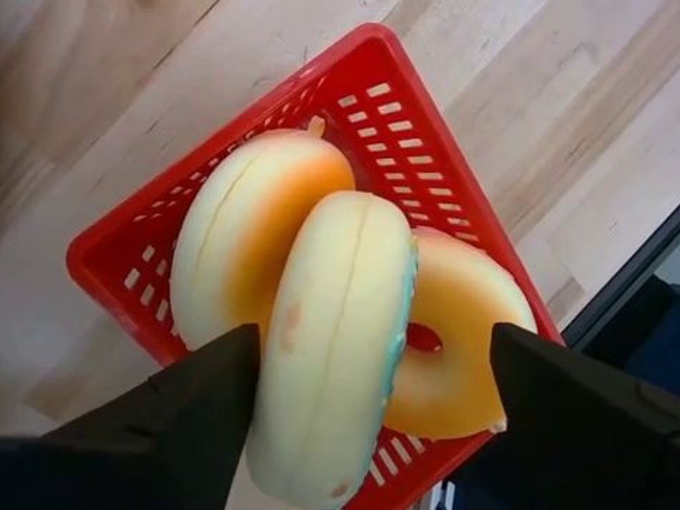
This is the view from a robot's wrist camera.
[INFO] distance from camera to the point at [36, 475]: 0.037 meters
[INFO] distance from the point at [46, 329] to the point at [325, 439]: 0.143 meters
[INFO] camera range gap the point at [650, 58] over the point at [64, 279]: 0.052 meters
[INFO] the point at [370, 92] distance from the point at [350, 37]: 0.029 meters
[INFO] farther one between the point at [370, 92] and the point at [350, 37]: The point at [370, 92]
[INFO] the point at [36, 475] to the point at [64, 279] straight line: 0.160 meters
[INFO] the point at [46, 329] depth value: 0.177 meters
